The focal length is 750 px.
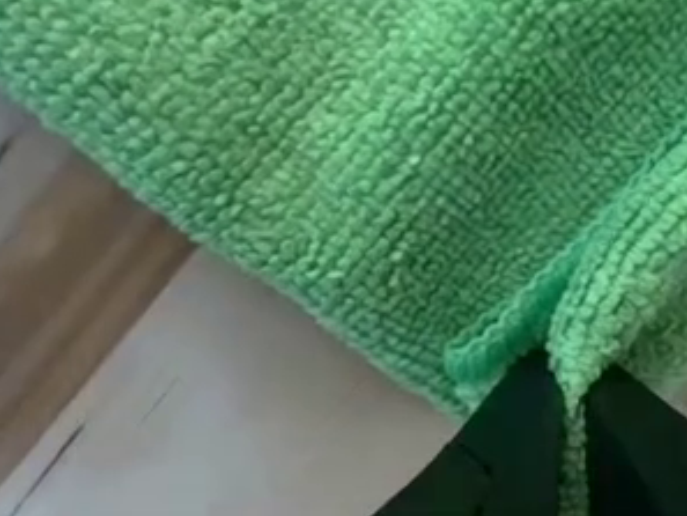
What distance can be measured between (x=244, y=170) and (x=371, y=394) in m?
0.038

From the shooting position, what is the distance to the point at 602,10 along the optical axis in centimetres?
9.8

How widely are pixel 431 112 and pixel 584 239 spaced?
28 millimetres

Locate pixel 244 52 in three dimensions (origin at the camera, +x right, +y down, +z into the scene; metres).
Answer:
(-0.012, -0.027, 0.103)

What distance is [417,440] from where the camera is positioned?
0.116 m

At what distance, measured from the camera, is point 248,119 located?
104mm

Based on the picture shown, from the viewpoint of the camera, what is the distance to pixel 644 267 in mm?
93

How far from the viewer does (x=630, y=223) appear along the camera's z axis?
0.095 meters

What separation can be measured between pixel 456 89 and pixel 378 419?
0.051 metres

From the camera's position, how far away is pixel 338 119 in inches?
4.08

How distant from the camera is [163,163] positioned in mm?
104

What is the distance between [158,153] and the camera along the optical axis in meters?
0.104

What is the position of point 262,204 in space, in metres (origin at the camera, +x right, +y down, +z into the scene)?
(-0.010, -0.007, 0.106)

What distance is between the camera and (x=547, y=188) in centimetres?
10.5

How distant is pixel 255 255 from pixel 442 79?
3.5 centimetres

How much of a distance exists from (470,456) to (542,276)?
0.141 ft

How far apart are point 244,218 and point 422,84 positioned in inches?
1.18

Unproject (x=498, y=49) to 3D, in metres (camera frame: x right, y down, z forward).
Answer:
(0.021, -0.028, 0.099)
